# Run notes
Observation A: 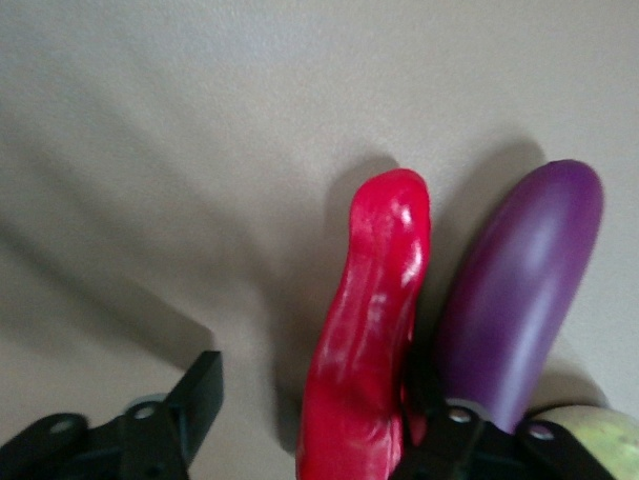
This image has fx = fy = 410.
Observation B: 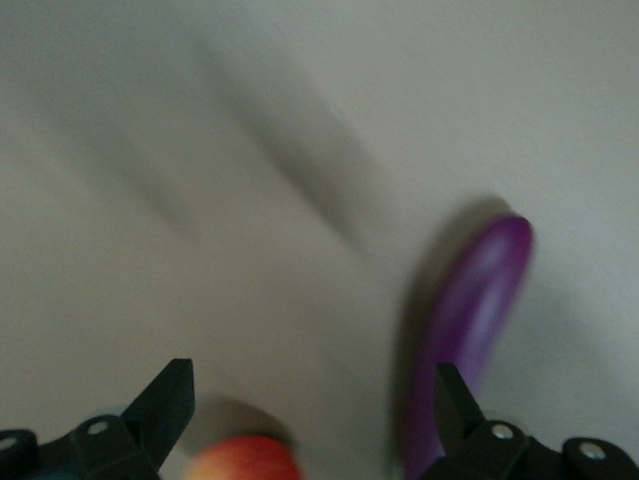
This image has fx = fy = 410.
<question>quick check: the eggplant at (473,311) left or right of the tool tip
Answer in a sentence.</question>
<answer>To line up with the eggplant at (473,311), the gripper must shift right.</answer>
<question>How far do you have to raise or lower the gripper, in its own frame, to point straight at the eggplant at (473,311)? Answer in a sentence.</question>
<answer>To bring the jaws onto the eggplant at (473,311) vertically in the wrist view, the gripper should travel 1.6 centimeters up.</answer>
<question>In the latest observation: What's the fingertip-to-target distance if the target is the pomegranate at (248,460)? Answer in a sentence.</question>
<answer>From the fingertips, the distance to the pomegranate at (248,460) comes to 12.2 centimeters.</answer>
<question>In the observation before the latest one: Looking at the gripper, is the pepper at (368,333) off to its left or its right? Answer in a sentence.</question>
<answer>The lateral correction needed for the pepper at (368,333) is to the right.</answer>
